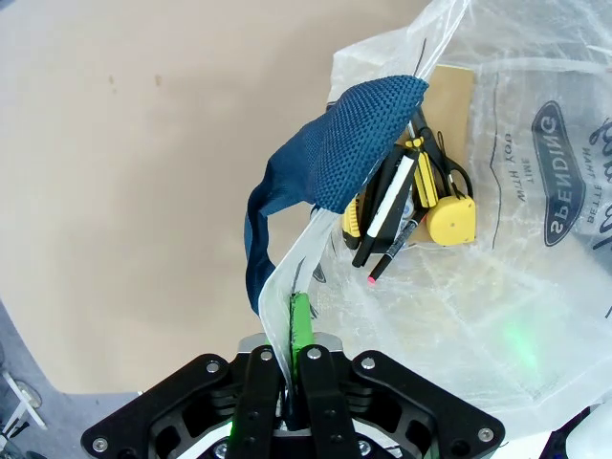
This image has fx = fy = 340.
checking depth order, point (64, 359) or the blue handle seen at (363, 143) nearer the camera?
the blue handle seen at (363, 143)
Find the distance between point (142, 273) and the blue handle seen at (363, 143). No need to be exact. Spell it out.
twenty-eight centimetres
What's the z-distance of point (127, 40) from the camera? No need to be exact. Spell it out.
twenty-four centimetres
